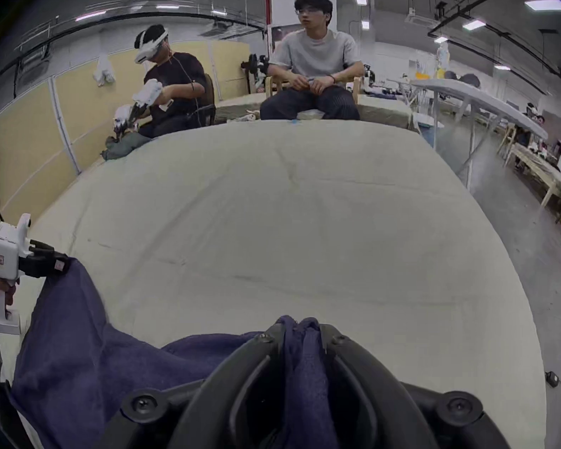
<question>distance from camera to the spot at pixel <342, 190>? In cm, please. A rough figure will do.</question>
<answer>31 cm</answer>
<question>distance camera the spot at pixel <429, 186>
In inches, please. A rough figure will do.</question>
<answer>12 in</answer>
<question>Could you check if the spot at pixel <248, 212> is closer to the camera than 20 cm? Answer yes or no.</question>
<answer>No</answer>
